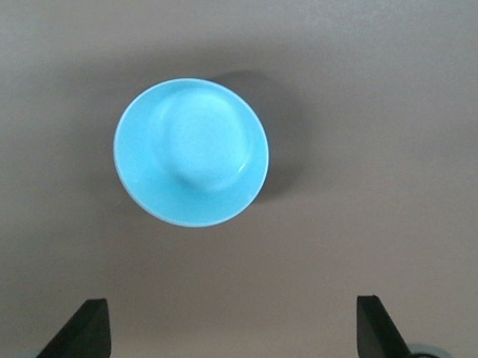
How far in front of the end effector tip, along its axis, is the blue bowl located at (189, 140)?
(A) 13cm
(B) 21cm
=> B
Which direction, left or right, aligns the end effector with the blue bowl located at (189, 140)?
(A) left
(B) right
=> A
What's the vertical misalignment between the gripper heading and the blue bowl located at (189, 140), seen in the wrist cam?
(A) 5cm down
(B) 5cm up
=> B
